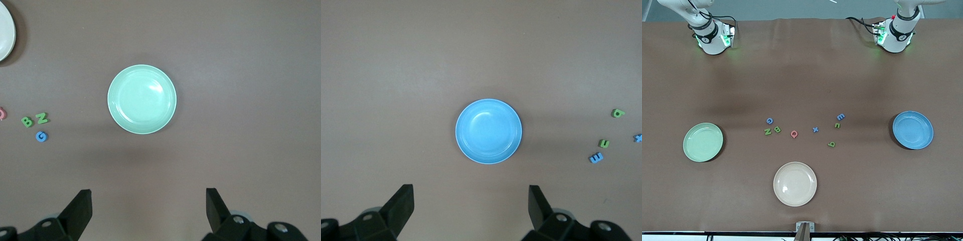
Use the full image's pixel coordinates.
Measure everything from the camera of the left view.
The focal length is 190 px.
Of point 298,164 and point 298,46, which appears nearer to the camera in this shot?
point 298,46

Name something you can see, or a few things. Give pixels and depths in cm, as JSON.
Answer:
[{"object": "mint plate", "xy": [141, 98], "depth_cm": 57.6}]

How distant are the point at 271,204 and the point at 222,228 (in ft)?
2.085

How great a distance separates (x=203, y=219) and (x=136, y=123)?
37.7cm

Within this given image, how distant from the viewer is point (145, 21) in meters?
0.553

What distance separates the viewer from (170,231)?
0.631 meters

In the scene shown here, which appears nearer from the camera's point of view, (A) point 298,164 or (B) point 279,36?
(B) point 279,36

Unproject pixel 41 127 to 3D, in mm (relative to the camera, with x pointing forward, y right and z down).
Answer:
(600, -375, 20)

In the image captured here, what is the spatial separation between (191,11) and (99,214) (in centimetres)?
68.3

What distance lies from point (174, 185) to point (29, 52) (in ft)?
1.957

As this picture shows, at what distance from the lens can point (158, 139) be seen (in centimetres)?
59.3

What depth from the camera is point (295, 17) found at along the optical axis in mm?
539

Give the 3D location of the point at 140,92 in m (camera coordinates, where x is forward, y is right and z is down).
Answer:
(0.573, -0.062, -0.086)

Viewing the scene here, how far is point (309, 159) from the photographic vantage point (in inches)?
23.10

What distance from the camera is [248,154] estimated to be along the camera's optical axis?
0.591 m

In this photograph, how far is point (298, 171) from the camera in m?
0.592

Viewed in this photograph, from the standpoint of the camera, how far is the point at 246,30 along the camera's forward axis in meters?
0.547
